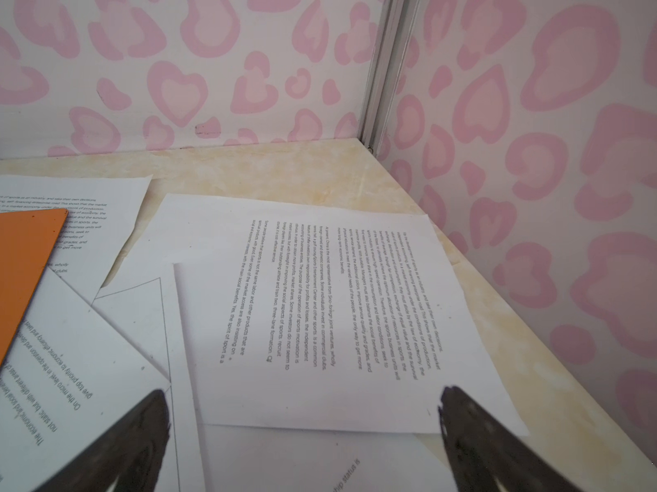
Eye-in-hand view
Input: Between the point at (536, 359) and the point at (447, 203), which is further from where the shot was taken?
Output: The point at (447, 203).
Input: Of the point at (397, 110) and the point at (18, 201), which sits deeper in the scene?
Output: Probably the point at (397, 110).
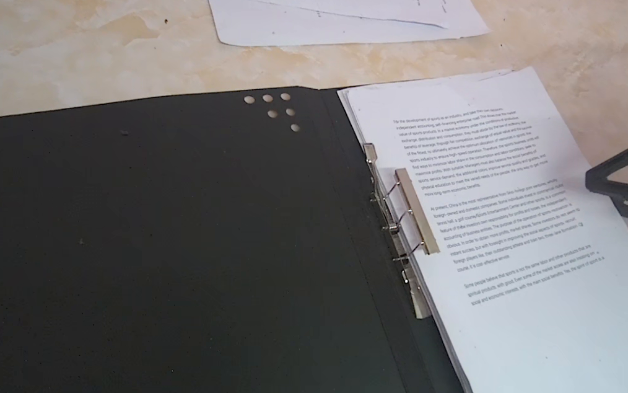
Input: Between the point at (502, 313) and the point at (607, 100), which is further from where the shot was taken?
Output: The point at (607, 100).
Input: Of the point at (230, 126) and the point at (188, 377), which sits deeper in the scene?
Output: Probably the point at (230, 126).
